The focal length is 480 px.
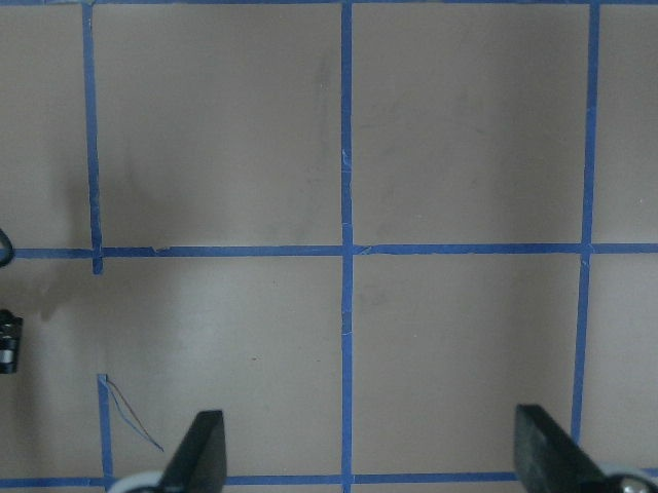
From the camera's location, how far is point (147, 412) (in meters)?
0.486

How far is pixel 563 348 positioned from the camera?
19.14 inches

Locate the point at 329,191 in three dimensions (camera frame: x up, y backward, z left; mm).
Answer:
(54, -466, 2)

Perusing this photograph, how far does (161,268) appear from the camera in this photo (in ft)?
1.547

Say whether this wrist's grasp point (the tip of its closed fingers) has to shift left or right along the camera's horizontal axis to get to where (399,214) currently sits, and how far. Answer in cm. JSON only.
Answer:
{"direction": "right", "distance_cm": 5.5}

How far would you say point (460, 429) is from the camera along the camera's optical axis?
0.493m

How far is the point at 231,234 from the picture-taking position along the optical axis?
469mm

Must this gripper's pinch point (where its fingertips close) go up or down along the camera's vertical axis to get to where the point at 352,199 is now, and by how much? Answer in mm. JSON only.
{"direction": "up", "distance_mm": 103}

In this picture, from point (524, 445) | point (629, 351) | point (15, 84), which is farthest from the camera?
point (629, 351)

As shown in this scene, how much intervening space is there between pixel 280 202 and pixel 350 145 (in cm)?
8.8

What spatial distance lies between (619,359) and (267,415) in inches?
14.35

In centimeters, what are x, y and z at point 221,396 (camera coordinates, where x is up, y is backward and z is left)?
(-15.3, -48.6, 11.1)

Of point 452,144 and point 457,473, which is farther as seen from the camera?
point 457,473

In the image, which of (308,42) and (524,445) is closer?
(524,445)

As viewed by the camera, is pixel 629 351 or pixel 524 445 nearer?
pixel 524 445

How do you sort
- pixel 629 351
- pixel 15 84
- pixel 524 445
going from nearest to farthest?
pixel 524 445
pixel 15 84
pixel 629 351

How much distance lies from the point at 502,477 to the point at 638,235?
0.284 m

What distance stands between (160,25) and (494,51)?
0.316 m

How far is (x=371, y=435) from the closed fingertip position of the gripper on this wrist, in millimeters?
361

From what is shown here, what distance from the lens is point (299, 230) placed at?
1.541ft

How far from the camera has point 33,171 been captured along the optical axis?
1.508 ft

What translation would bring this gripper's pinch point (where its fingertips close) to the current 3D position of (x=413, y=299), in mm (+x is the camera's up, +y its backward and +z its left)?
(5, -318, -71)

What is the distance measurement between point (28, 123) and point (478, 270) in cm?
45.9

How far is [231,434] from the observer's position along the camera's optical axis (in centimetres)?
49.0

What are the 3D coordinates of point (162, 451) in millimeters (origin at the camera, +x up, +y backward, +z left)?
(-211, -491, 173)

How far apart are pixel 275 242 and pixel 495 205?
0.219 meters

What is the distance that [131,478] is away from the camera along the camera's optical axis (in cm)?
49.3
